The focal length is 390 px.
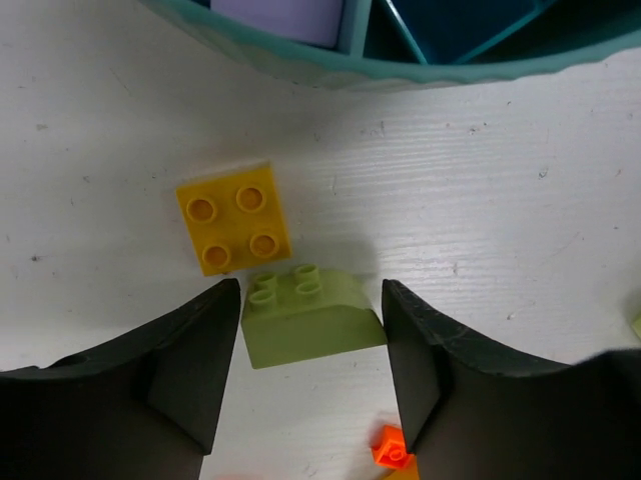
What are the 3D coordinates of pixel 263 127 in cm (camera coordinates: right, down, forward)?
(-2.1, -4.1, 13.7)

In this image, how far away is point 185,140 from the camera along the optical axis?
136mm

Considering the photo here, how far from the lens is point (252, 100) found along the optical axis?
0.134 metres

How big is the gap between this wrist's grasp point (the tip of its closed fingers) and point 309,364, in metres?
0.042

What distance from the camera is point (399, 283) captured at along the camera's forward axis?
0.137m

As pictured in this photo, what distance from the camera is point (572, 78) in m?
0.142

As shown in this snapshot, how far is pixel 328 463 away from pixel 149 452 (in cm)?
13.7

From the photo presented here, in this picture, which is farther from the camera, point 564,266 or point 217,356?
point 564,266

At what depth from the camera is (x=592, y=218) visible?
0.161 m

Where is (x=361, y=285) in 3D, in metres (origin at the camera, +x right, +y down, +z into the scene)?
(0.015, 0.016, 0.158)

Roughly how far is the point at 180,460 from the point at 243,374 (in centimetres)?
7.9

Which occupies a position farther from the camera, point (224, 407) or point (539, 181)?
point (224, 407)

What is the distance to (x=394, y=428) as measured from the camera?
0.186 metres

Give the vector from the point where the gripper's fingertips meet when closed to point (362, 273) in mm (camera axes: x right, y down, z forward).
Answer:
(21, -5, 9)

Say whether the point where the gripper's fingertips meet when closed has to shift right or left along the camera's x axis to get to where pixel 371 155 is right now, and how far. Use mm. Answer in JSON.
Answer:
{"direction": "right", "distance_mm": 23}

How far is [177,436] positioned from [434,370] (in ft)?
0.195

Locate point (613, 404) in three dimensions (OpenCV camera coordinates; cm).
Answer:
(2.6, 1.4, 3.4)

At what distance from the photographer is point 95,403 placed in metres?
0.057

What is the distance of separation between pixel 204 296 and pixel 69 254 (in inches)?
2.45

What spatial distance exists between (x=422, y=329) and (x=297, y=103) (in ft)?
0.288

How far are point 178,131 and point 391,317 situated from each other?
0.095 m

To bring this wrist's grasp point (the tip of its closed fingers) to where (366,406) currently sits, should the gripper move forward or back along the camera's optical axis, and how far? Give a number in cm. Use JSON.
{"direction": "forward", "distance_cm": 3.2}

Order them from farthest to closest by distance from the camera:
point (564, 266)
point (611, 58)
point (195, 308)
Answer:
point (564, 266) → point (611, 58) → point (195, 308)

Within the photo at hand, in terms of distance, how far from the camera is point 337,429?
0.184 metres

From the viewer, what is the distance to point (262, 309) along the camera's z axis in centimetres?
13.2

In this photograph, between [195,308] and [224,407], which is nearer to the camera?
[195,308]

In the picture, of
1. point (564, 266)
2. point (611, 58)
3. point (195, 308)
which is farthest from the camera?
point (564, 266)
